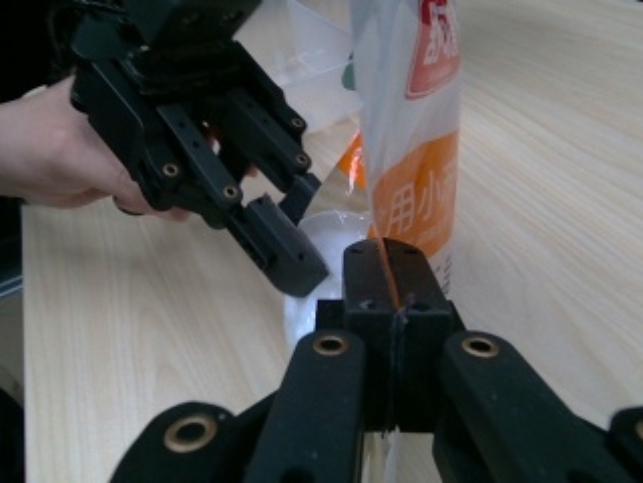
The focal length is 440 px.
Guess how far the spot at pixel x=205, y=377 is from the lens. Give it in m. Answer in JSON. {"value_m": 0.220}
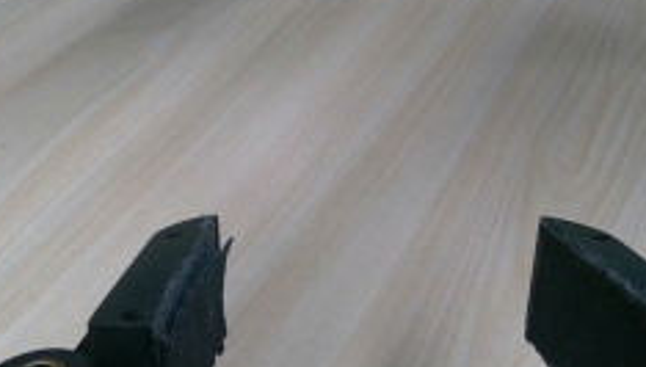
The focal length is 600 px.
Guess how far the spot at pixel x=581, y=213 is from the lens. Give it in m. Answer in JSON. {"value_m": 0.199}
